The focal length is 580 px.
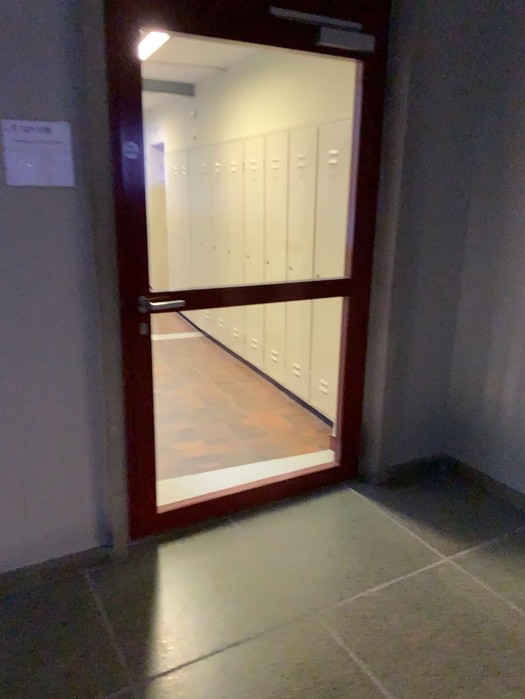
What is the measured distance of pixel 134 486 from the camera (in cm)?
248

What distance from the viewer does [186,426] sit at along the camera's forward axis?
3.73 meters

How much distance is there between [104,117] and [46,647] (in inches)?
70.9

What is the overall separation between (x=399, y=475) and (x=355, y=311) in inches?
37.5

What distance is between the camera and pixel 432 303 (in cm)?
299

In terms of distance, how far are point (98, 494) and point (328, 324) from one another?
6.33ft

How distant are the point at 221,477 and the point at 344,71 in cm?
234

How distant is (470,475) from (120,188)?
89.5 inches

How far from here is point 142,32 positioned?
80.8 inches

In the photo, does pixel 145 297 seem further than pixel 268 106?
No

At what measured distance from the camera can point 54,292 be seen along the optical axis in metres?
2.07

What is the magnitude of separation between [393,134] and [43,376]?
5.98ft

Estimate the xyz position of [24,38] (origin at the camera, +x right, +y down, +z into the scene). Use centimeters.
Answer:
(-75, -97, 184)

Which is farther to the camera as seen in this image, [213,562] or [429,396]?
[429,396]

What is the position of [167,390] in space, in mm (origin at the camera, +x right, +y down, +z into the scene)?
(-718, 370, 4395)

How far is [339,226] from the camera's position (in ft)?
11.2

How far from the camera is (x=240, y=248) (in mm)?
4867

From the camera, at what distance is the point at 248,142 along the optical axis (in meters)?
4.46

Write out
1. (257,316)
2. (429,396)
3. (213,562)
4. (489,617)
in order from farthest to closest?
(257,316), (429,396), (213,562), (489,617)

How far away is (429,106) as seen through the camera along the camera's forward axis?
2711mm

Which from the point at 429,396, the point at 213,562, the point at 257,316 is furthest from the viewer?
the point at 257,316

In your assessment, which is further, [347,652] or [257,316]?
[257,316]

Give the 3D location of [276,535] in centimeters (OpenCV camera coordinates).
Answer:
(7, 87, 259)
